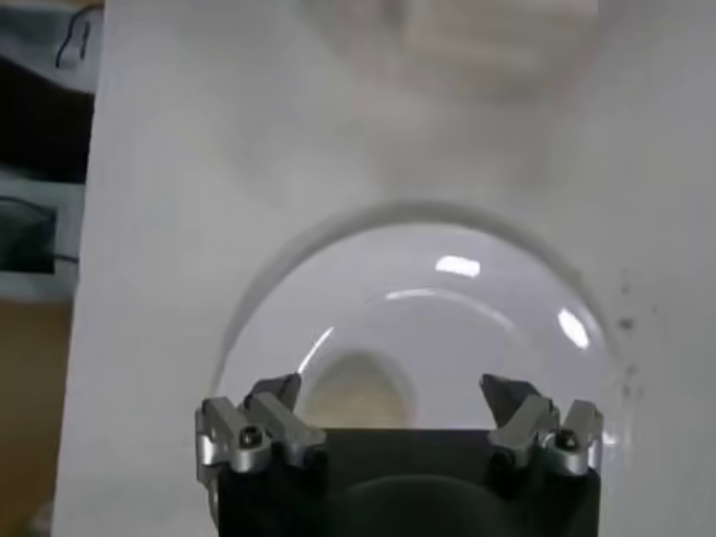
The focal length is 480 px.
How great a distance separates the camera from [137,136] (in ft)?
1.280

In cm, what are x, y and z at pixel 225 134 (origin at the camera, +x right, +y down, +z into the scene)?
(-10.8, -10.9, 39.3)

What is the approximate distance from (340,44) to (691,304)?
0.370 m

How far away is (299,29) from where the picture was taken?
404mm

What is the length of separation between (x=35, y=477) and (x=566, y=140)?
112.8cm

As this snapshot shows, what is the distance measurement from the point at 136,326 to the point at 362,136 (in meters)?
0.235

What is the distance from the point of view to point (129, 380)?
1.213ft

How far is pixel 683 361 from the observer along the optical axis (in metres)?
0.390

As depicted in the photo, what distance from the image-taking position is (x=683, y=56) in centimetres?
41.6

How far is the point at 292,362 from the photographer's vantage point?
0.373 m

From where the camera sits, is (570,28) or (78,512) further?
(570,28)

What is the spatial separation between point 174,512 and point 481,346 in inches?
10.56

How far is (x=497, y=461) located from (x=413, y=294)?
0.238 meters

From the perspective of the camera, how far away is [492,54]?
40.8 centimetres

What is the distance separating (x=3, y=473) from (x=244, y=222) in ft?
3.131

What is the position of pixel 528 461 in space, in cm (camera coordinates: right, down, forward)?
(5.3, 6.0, 14.7)

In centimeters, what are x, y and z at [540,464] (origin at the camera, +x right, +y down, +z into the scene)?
(5.8, 6.2, 14.9)

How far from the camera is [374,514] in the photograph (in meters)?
0.122

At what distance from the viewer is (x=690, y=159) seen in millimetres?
407

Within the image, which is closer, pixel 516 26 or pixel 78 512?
pixel 78 512
